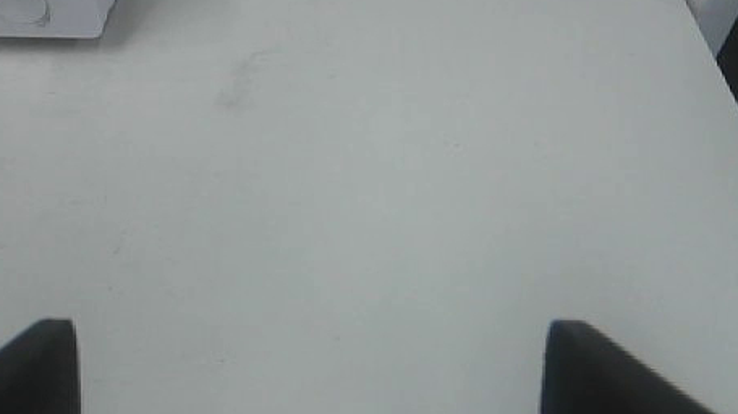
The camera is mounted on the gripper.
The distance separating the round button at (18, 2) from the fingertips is 44cm.
